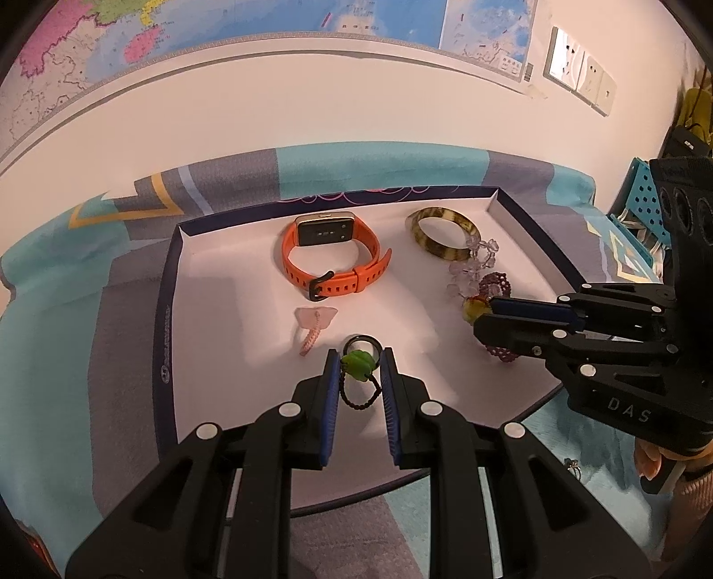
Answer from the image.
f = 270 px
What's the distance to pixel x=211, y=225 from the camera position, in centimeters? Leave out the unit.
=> 17.6
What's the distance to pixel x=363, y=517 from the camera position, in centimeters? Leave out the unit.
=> 9.5
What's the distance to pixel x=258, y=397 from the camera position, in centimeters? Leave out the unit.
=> 12.7
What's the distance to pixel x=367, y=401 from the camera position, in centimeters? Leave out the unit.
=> 13.2
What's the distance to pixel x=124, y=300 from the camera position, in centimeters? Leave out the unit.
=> 14.9
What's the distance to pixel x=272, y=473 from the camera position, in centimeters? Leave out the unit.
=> 5.2
